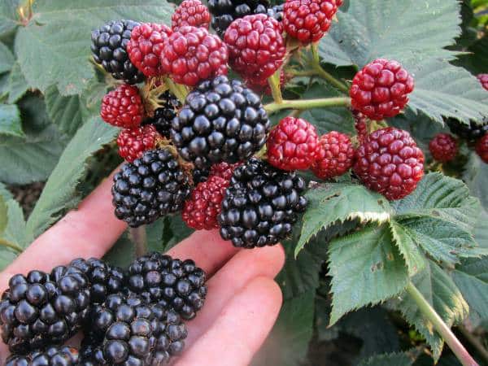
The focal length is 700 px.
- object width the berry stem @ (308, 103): 0.003 metres.
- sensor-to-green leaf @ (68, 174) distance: 0.279 metres.
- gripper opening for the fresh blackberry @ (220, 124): 0.028 metres.
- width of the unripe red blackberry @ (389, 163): 0.023 metres.
